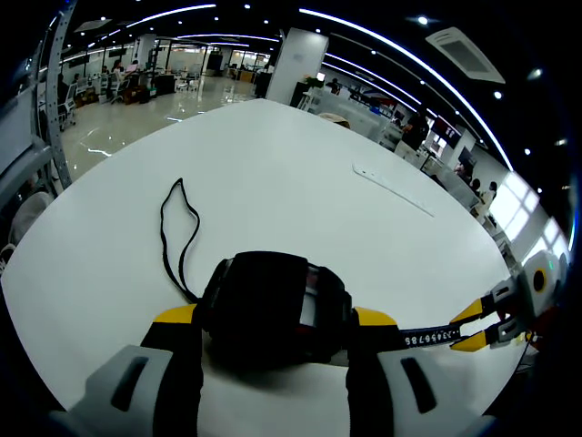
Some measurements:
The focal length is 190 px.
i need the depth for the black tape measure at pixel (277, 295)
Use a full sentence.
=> The estimated depth of the black tape measure at pixel (277, 295) from the camera is 76 millimetres.
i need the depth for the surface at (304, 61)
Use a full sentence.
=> The estimated depth of the surface at (304, 61) from the camera is 3785 millimetres.
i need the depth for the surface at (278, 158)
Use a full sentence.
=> The estimated depth of the surface at (278, 158) from the camera is 353 millimetres.
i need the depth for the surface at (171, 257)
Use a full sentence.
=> The estimated depth of the surface at (171, 257) from the camera is 154 millimetres.
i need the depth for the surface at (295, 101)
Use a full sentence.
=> The estimated depth of the surface at (295, 101) from the camera is 4106 millimetres.
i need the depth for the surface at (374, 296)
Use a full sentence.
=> The estimated depth of the surface at (374, 296) from the camera is 189 millimetres.
